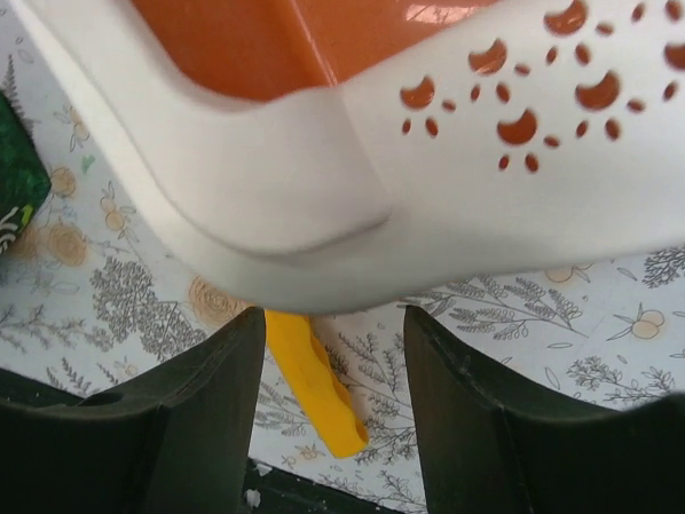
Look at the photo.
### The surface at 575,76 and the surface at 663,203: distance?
My estimate is 3.1 centimeters.

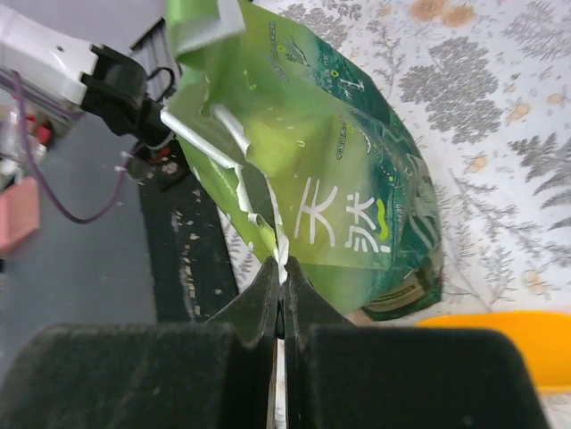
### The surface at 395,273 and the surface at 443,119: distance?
My estimate is 21.6 centimeters.

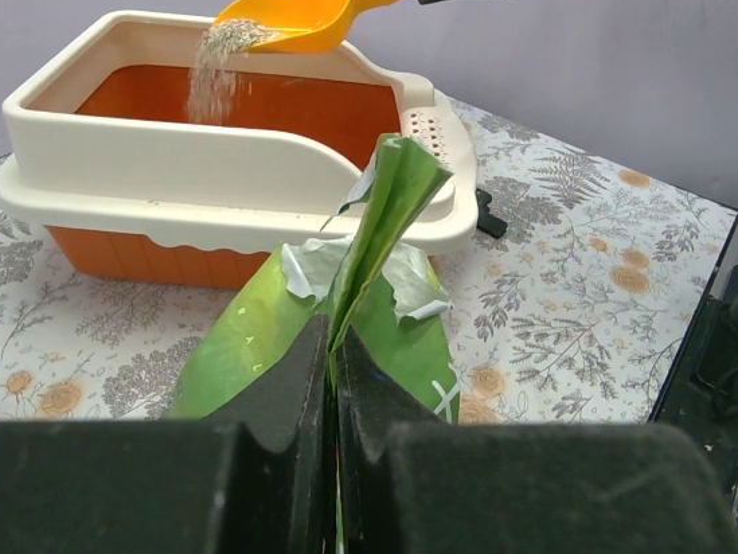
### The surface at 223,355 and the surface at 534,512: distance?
My estimate is 18.7 centimeters.

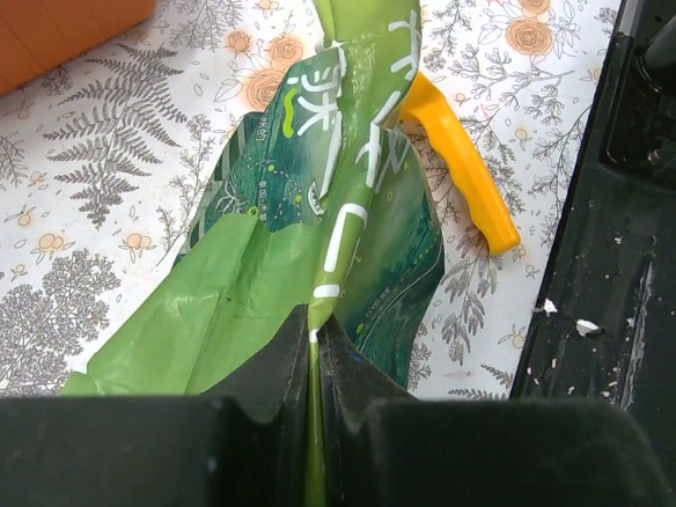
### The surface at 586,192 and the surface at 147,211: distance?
My estimate is 32.2 centimeters.

